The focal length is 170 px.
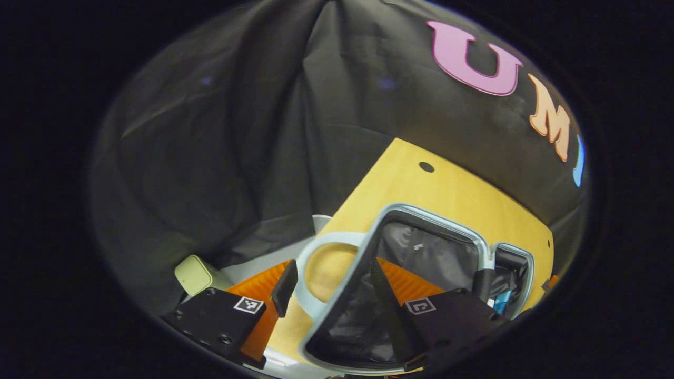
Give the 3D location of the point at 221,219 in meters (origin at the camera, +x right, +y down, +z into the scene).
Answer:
(-0.435, 0.114, 0.523)

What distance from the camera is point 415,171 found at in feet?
1.440

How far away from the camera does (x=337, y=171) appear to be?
792 millimetres

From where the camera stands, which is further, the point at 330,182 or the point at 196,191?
the point at 330,182

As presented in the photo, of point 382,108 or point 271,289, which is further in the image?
point 382,108

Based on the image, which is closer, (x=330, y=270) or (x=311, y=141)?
(x=330, y=270)

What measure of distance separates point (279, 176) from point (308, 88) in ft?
1.345

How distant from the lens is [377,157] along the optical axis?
25.26 inches

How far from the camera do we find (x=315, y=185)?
0.843 metres

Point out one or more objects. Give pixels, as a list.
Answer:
- blue bottle (502,301)

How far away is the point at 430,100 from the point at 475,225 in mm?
424

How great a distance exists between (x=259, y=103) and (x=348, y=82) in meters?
0.299

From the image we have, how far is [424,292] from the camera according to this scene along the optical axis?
74 mm

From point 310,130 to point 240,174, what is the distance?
334mm

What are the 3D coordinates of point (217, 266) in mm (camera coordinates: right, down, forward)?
(-599, 421, 609)

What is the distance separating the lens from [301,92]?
502 mm

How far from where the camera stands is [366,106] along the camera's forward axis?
498 mm

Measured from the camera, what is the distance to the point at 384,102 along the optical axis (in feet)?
1.505
